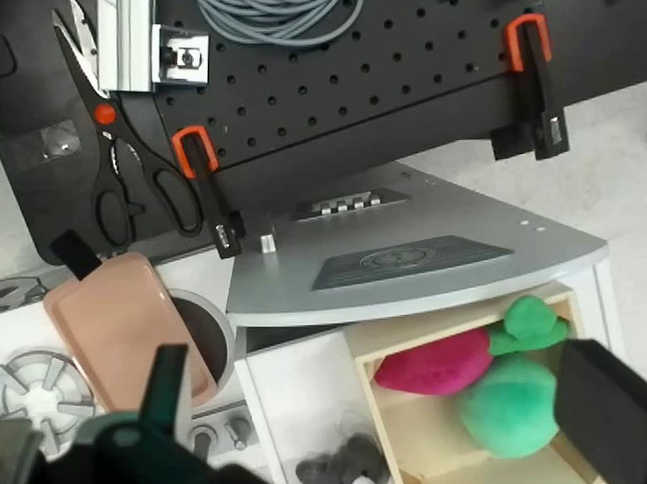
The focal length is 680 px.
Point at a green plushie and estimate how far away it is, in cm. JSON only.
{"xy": [508, 408], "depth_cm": 41.2}
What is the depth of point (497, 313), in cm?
39.8
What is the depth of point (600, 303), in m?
0.443
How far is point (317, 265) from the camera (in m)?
0.526
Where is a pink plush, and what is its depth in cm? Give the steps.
Location: (434, 369)
Edges: (427, 344), (443, 394)
Apparent size = √((443 - 427)² + (394 - 344)²) = 52 px
Real size ≈ 3.4 cm
Distance = focal length · real size / apparent size = 680 · 3.4 / 52 = 44.5 cm
